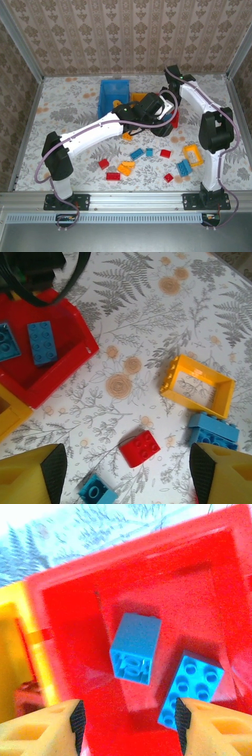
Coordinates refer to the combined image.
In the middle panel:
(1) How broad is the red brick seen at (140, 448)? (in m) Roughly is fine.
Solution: Approx. 0.03 metres.
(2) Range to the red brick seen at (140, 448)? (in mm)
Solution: Approx. 275 millimetres.
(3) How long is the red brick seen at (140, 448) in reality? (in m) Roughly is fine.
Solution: Approx. 0.05 metres.
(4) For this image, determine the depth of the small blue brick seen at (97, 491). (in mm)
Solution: Approx. 254 millimetres.
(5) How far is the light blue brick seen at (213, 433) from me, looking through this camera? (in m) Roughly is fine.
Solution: Approx. 0.29 metres.
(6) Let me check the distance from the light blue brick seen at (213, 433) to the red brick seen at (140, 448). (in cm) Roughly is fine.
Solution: Approx. 11 centimetres.
